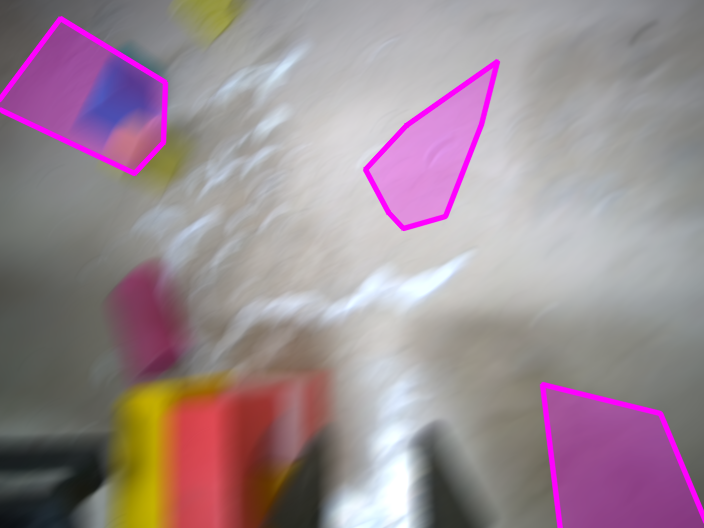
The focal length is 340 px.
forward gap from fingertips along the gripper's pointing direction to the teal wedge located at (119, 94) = 8 inches
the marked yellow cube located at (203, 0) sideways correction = 4 inches to the left
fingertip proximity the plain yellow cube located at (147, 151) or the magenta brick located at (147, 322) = the magenta brick
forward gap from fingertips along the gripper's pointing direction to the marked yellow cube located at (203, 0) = 8 inches
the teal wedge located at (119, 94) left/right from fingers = 7 inches to the left
